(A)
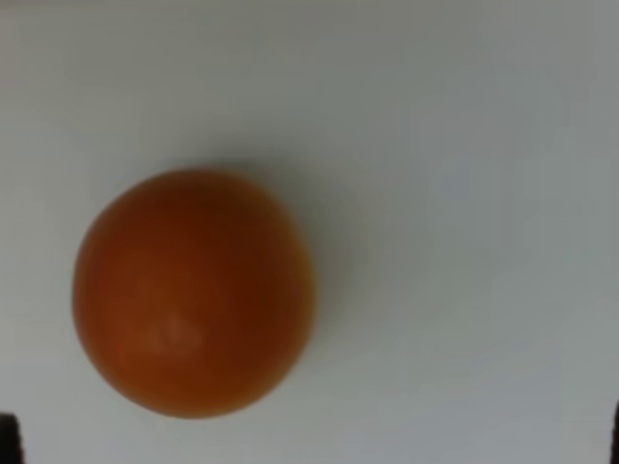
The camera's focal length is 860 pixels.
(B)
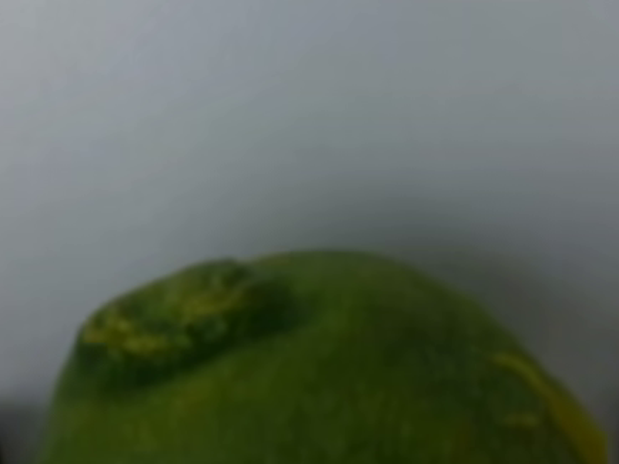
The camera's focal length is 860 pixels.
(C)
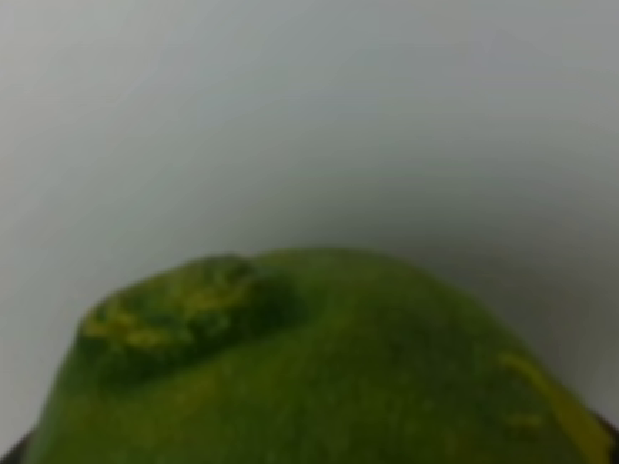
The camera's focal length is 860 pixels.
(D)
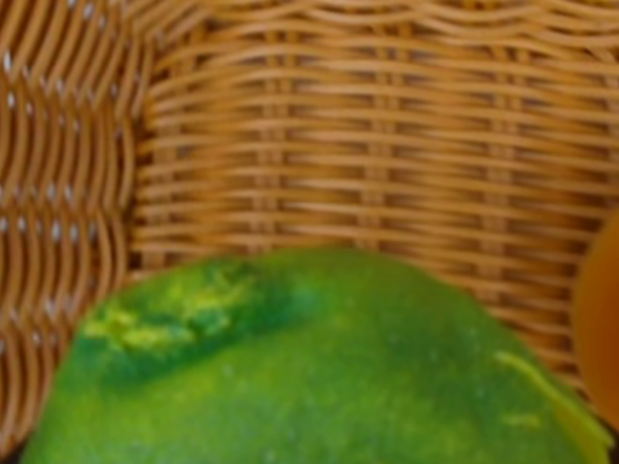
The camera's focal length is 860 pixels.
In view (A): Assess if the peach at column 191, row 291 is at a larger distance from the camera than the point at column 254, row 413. no
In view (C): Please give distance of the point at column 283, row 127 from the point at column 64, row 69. 3.0 centimeters
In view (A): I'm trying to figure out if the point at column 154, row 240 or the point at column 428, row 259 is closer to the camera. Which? the point at column 154, row 240
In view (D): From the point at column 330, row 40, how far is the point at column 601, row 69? 5.9 centimeters
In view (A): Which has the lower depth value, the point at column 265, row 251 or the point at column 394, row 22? the point at column 265, row 251
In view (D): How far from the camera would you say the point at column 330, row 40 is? 19.4 centimeters
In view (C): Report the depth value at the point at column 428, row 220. 12.0 centimeters
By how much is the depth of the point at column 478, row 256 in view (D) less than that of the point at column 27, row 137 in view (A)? 6.9 centimeters
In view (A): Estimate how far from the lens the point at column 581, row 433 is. 25.3 centimeters
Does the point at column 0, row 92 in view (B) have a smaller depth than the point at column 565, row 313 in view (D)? yes
